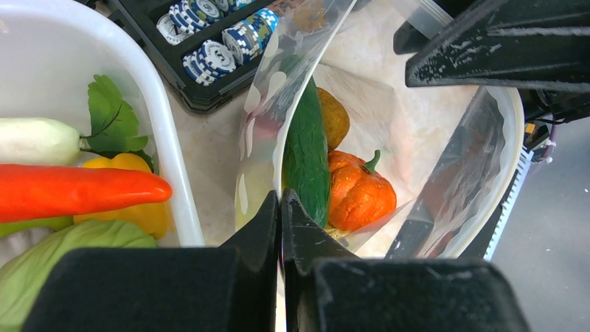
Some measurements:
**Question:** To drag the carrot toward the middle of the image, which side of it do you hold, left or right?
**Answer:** right

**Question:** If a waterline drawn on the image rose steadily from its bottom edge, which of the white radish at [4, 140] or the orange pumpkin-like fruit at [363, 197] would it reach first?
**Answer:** the orange pumpkin-like fruit

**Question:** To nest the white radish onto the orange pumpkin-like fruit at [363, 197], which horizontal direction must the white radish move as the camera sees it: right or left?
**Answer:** right

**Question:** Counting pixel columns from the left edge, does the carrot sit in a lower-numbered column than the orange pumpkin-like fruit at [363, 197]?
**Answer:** yes

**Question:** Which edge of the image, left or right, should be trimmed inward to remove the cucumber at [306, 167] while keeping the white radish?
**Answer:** right

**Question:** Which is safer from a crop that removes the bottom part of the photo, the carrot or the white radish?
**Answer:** the white radish

